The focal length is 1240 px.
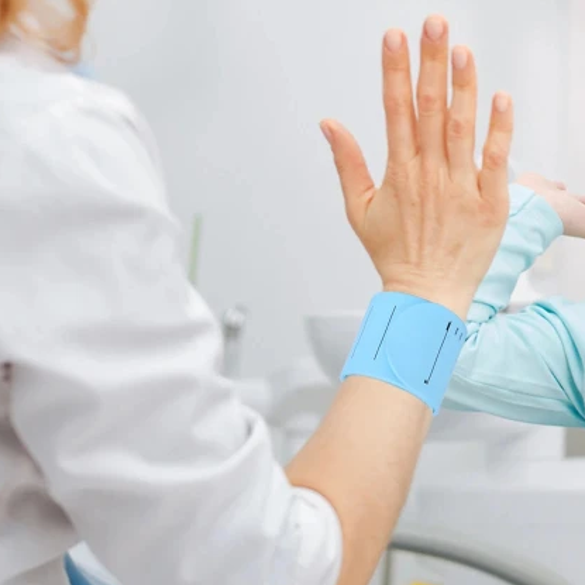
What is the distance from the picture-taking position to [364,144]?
2.18 m

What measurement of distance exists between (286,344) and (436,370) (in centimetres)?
142

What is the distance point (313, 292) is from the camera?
2.21 metres

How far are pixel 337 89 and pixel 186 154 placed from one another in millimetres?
296

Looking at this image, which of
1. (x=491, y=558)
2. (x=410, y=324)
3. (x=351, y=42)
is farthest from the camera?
(x=351, y=42)

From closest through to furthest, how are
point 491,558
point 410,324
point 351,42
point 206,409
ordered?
point 206,409
point 410,324
point 491,558
point 351,42

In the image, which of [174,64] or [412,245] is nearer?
[412,245]

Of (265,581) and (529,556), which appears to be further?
(529,556)

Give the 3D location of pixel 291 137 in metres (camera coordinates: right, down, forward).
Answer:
(0.00, -0.28, 2.22)

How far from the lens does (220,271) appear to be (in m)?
2.24

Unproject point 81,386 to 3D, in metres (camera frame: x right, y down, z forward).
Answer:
(-0.10, 0.04, 0.61)

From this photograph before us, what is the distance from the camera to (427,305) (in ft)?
2.63

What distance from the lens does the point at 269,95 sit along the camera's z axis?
7.27ft

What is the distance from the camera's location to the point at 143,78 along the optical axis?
2.23 metres

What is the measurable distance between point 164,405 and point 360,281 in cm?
157

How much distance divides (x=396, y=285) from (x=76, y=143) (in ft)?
0.92

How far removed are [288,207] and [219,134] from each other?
182 mm

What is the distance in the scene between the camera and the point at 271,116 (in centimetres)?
222

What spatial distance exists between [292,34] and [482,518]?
40.0 inches

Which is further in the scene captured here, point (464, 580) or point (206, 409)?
point (464, 580)

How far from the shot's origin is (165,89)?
222cm

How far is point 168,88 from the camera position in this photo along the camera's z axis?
87.6 inches

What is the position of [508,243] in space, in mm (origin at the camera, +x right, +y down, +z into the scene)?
(204, -46, 1165)
